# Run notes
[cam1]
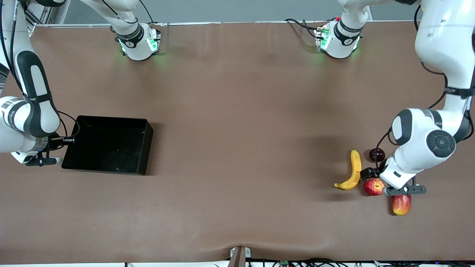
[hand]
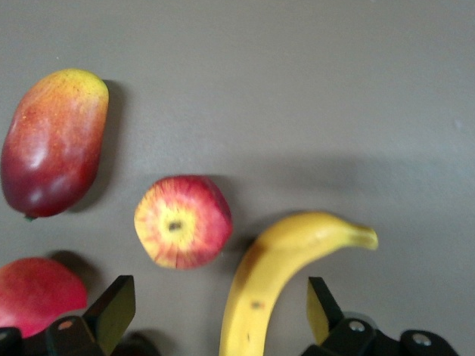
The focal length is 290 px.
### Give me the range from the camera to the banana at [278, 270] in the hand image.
Around 22.4 cm

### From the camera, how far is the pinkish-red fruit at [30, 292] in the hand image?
Around 21.0 cm

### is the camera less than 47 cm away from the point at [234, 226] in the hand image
Yep

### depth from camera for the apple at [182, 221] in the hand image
Around 19.9 cm

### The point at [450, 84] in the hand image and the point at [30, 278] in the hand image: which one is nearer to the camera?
The point at [30, 278] in the hand image

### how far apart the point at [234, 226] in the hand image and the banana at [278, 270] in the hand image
Around 5.8 cm

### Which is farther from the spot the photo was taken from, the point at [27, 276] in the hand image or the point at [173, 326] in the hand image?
The point at [173, 326] in the hand image

